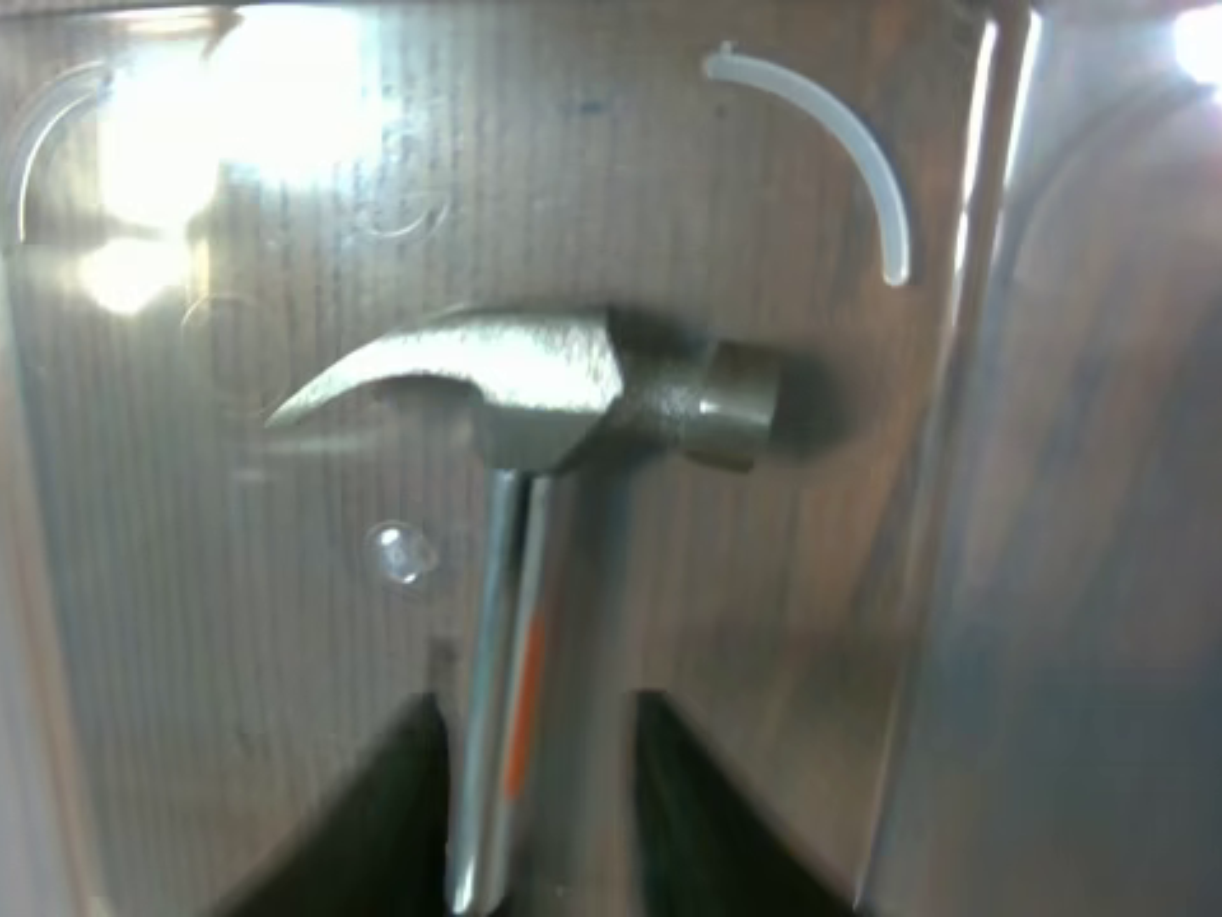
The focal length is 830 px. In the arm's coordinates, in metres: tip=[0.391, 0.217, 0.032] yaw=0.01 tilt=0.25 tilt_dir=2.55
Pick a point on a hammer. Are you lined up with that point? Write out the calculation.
Hammer: pixel (576, 385)
Where the gripper would land: (590, 602)
Gap right in the picture ≈ -0.001 m
Gap up in the picture ≈ 0.038 m
Picture right, in the arm's axes = (cos(yaw), sin(yaw)) = (cos(0.01), sin(0.01)) = (1.000, 0.010)
Picture up, in the arm's axes = (-sin(yaw), cos(yaw)) = (-0.010, 1.000)
Move = gap right × picture right + gap up × picture up = -0.001 × (1.000, 0.010) + 0.038 × (-0.010, 1.000) = (-0.001, 0.038) m
Goal = tip + move = (0.391, 0.217) + (-0.001, 0.038) = (0.390, 0.255) m
Length of the move = √((-0.001)² + 0.038²) = 0.038 m
Lined up (within 0.02 m)? 0.038 ≥ 0.02, so no
